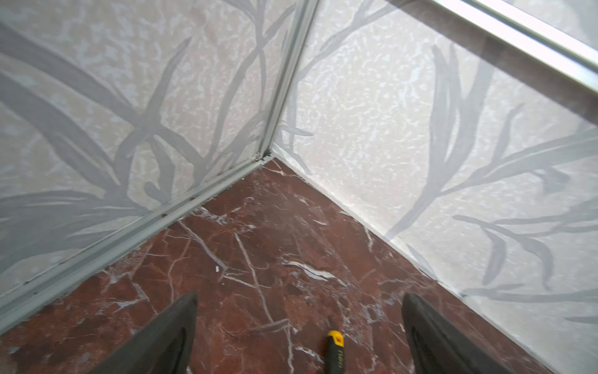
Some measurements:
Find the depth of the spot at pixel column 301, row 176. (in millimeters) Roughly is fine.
533mm

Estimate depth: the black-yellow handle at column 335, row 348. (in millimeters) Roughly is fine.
277mm

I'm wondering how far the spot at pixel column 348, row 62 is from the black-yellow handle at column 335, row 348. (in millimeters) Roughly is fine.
451mm

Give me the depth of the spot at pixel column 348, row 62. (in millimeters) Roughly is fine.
411mm

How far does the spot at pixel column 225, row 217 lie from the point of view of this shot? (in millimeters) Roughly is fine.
371mm

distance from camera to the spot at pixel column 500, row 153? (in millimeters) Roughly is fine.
360mm

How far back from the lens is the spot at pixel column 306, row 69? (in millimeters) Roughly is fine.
453mm

